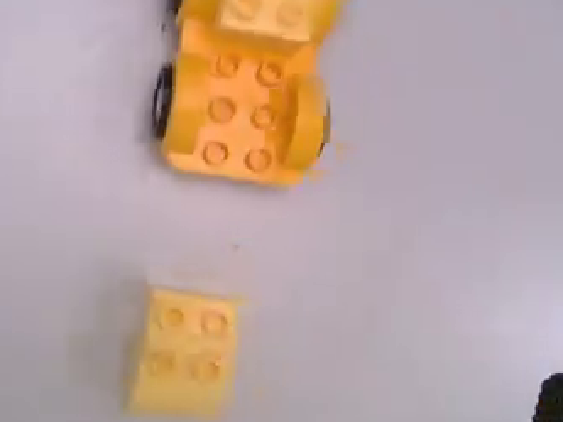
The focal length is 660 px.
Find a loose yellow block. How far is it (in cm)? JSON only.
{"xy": [188, 353], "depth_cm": 23.1}
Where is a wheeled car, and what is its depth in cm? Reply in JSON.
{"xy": [244, 88], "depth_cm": 23.8}
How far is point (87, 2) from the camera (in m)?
0.247
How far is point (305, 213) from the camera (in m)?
0.263
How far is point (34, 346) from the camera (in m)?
0.238
